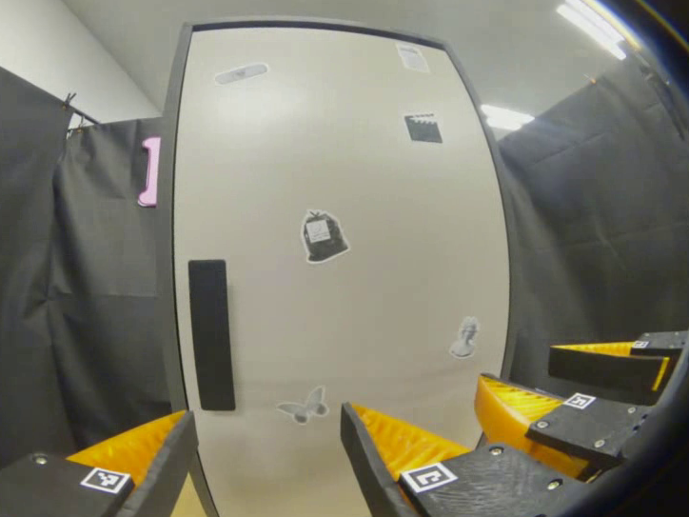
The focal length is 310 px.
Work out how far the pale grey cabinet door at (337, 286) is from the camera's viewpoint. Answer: Seen from the camera, the pale grey cabinet door at (337, 286) lies at a depth of 30.5 cm.
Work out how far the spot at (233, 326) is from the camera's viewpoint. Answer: Seen from the camera, the spot at (233, 326) lies at a depth of 27.0 cm.
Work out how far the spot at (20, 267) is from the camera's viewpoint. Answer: Seen from the camera, the spot at (20, 267) lies at a depth of 54.7 cm.
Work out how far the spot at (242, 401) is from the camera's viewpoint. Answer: Seen from the camera, the spot at (242, 401) lies at a depth of 26.7 cm.
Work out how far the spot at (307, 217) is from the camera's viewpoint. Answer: Seen from the camera, the spot at (307, 217) lies at a depth of 30.1 cm.
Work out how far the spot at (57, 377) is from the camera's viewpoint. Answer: Seen from the camera, the spot at (57, 377) lies at a depth of 61.7 cm.
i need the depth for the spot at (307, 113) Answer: From the look of it, the spot at (307, 113) is 30.9 cm from the camera.
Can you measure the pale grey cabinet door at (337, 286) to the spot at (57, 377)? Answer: The pale grey cabinet door at (337, 286) and the spot at (57, 377) sit about 108.6 cm from each other.
